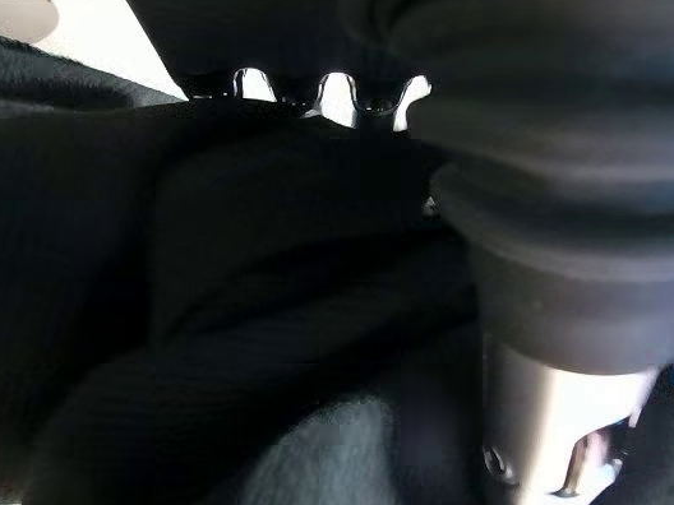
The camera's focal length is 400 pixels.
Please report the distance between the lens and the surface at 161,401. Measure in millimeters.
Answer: approx. 72mm
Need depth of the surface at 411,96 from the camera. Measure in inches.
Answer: approx. 4.1in
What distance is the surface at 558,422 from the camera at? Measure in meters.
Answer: approx. 0.064m
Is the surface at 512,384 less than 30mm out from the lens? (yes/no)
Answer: no
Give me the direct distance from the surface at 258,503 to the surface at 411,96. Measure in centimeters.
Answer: approx. 9.4cm
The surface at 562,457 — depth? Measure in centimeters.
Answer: approx. 6.6cm
